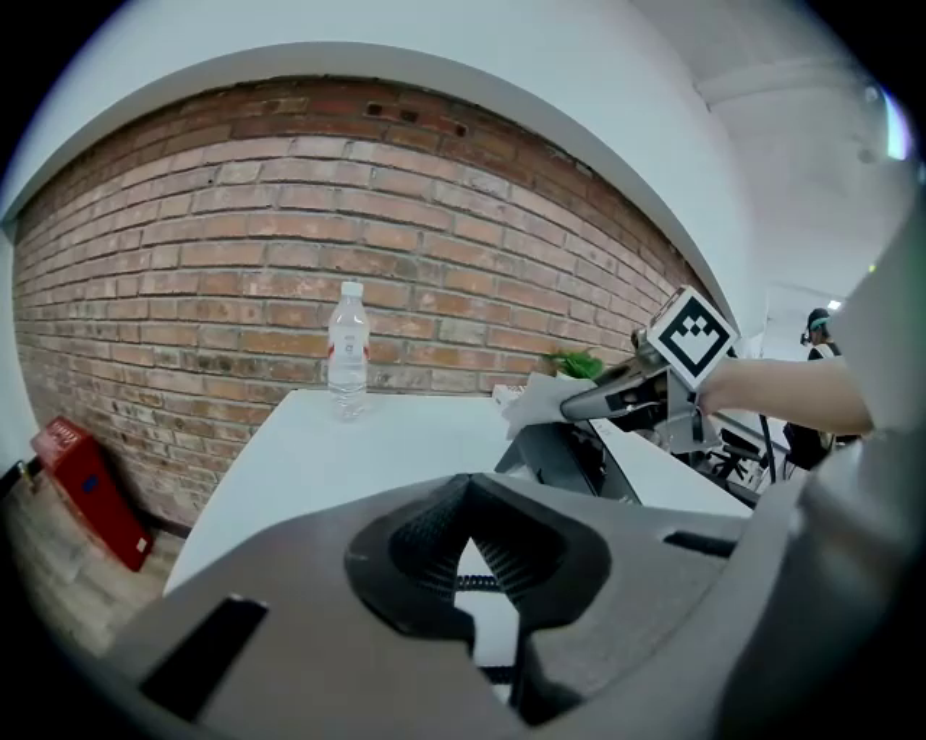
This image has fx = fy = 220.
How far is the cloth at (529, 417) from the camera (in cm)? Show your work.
Physical size ≈ 10.7 cm
Opposite edges: (511, 439), (563, 379)
Size in pixels = √((563 − 511)² + (439 − 379)²) = 79 px
Depth = focal length × physical size / size in pixels = 220 × 10.7 / 79 = 29.8 cm
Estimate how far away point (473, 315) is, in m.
0.495
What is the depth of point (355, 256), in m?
0.376
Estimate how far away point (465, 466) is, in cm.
30.6
